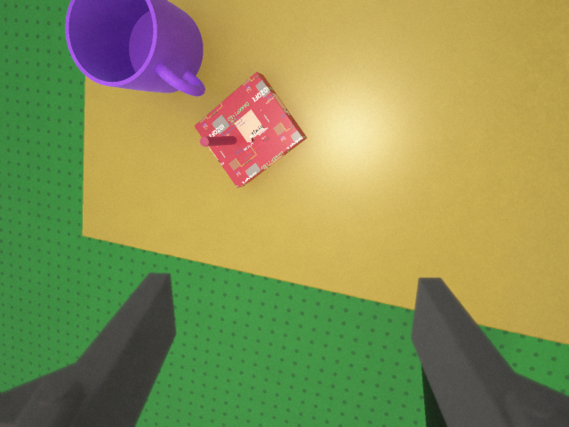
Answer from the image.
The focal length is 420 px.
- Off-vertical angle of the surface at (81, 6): 0°
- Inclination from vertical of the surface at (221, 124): 90°
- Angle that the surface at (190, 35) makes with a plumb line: 2°
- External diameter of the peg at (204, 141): 0.3 inches
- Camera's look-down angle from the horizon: 71°
